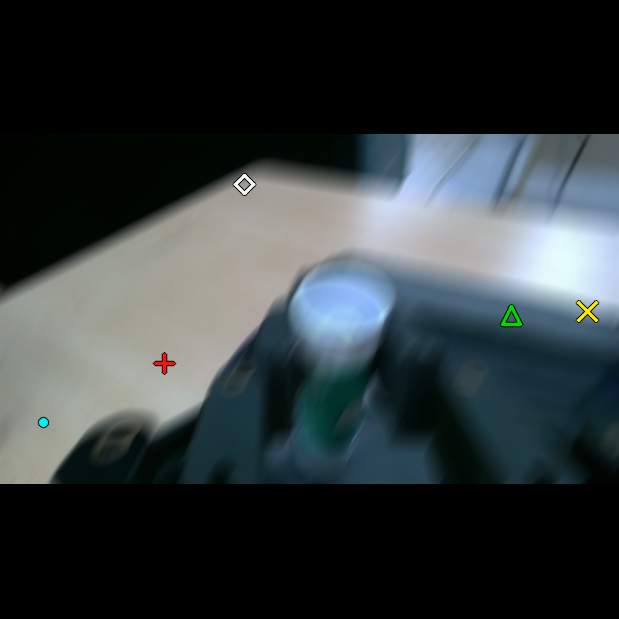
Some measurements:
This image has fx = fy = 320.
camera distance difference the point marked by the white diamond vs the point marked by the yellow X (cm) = 28
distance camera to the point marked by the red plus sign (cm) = 24
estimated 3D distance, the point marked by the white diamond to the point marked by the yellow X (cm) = 45
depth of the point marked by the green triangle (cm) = 19
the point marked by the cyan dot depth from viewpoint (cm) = 21
